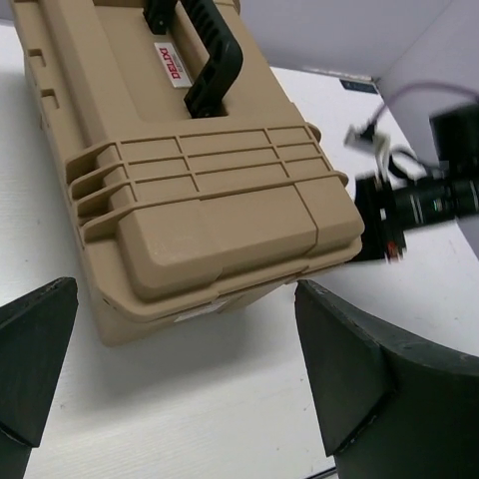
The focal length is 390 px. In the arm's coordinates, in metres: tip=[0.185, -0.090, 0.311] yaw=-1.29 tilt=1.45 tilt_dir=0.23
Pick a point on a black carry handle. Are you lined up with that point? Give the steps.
Black carry handle: pixel (222, 69)
Where the gripper would land, going straight down: (78, 407)
Offset right in the picture ≈ 0.040 m
Offset up in the picture ≈ 0.212 m
Picture right, in the arm's axes = (cos(yaw), sin(yaw)) = (cos(-1.29), sin(-1.29)) = (0.277, -0.961)
Picture up, in the arm's axes = (-sin(yaw), cos(yaw)) = (0.961, 0.277)
Move = offset right · picture right + offset up · picture up = 0.040 · (0.277, -0.961) + 0.212 · (0.961, 0.277) = (0.215, 0.020) m
Goal = tip + move = (0.185, -0.090) + (0.215, 0.020) = (0.400, -0.070) m
Length of the move = √(0.215² + 0.020²) = 0.216 m
Lined up (within 0.02 m)? 0.216 ≥ 0.02, so no
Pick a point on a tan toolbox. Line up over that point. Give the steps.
Tan toolbox: pixel (209, 202)
Where the gripper would land, going straight down: (78, 407)
Offset right in the picture ≈ 0.046 m
Offset up in the picture ≈ 0.112 m
Picture right, in the arm's axes = (cos(yaw), sin(yaw)) = (cos(-1.29), sin(-1.29)) = (0.277, -0.961)
Picture up, in the arm's axes = (-sin(yaw), cos(yaw)) = (0.961, 0.277)
Move = offset right · picture right + offset up · picture up = 0.046 · (0.277, -0.961) + 0.112 · (0.961, 0.277) = (0.120, -0.013) m
Goal = tip + move = (0.185, -0.090) + (0.120, -0.013) = (0.305, -0.103) m
Length of the move = √(0.120² + (-0.013)²) = 0.121 m
Lined up before the move (within 0.02 m)? 0.121 ≥ 0.02, so no
